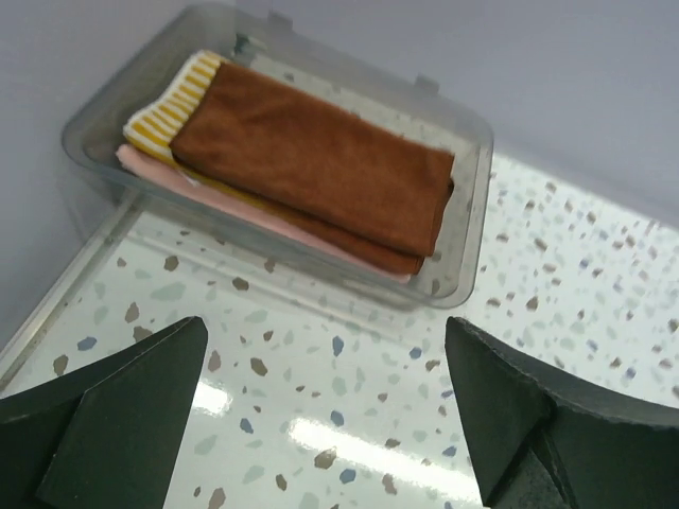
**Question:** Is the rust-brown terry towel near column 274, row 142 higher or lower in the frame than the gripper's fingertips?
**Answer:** higher

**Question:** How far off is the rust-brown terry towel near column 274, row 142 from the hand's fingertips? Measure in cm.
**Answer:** 34.9

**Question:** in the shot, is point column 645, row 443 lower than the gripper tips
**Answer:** yes

